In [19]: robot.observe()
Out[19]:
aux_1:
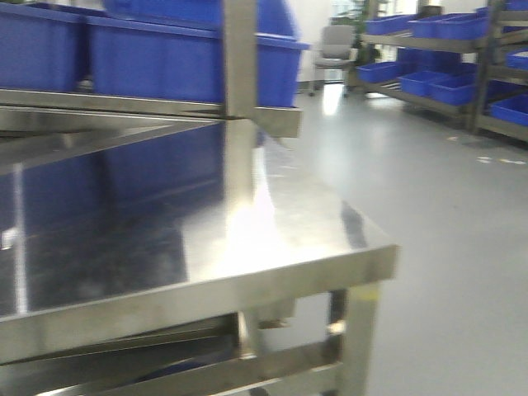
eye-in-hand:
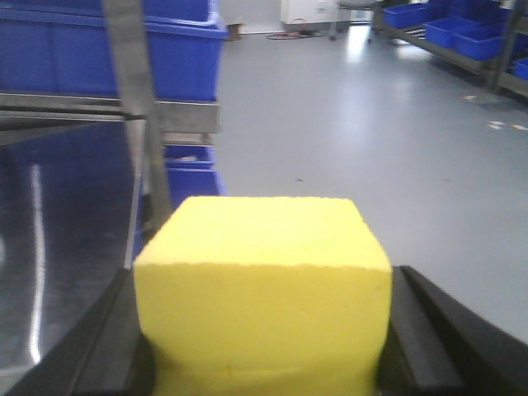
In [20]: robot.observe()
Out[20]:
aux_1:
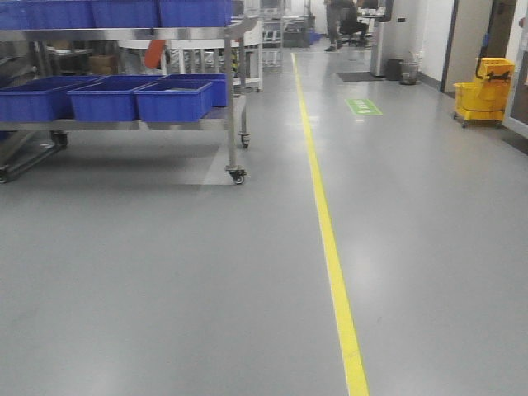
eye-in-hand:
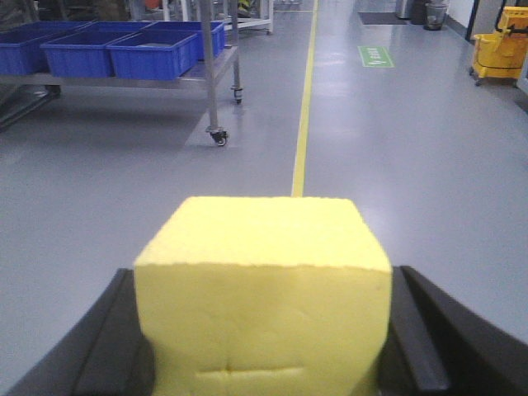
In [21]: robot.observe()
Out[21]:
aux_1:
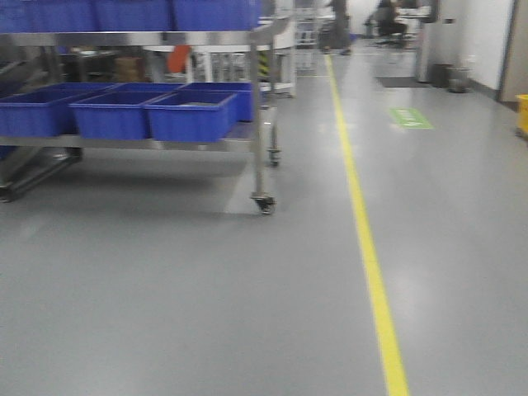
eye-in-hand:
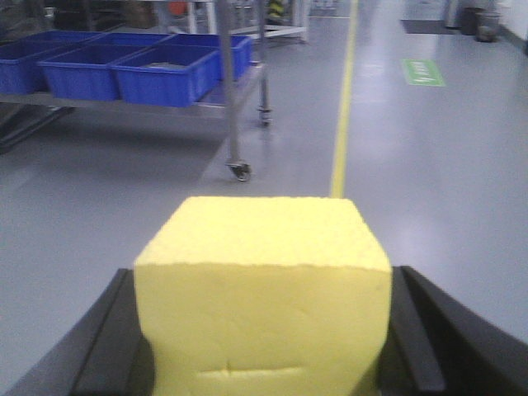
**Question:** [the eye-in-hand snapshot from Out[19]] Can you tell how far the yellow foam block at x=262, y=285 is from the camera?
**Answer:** Around 3.2 inches

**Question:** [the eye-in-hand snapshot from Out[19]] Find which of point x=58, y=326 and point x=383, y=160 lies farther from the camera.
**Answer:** Point x=383, y=160

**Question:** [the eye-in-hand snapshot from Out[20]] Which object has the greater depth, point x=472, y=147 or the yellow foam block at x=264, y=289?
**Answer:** Point x=472, y=147

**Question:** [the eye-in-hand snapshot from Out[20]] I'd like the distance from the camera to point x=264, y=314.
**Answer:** Around 3.2 inches

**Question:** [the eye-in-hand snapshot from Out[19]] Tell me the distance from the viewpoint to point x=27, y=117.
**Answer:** Around 30.5 inches

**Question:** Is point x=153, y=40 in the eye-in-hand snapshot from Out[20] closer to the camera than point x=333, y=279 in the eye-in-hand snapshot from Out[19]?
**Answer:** No

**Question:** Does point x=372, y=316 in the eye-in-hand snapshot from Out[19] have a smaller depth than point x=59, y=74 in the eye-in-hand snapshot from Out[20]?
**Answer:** Yes

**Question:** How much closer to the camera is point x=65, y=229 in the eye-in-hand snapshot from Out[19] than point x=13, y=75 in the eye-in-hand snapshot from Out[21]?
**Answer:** 57.4 inches

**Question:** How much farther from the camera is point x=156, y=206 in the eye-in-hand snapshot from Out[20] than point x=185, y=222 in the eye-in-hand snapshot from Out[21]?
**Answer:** 68.1 inches

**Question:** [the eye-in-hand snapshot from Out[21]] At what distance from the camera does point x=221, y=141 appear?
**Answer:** Around 93.2 inches

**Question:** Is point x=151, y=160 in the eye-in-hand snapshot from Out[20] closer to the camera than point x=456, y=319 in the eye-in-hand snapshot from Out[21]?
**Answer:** No

